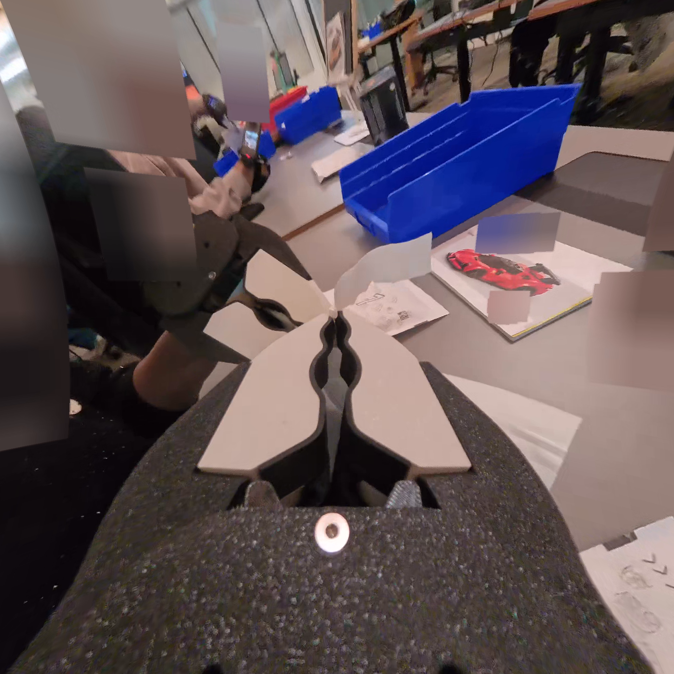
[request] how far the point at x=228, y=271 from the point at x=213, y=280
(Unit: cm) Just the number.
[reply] 1.1
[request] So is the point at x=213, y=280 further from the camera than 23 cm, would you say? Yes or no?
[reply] no
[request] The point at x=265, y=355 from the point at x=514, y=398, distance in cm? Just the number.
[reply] 23.5
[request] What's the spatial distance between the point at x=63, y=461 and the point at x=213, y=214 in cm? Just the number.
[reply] 24.0
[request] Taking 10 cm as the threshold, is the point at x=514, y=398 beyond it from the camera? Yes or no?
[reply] yes
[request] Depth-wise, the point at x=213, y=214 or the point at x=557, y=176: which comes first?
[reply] point at x=213, y=214
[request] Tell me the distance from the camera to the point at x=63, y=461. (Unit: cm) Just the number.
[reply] 23.5
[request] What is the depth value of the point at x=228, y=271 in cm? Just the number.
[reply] 17.8
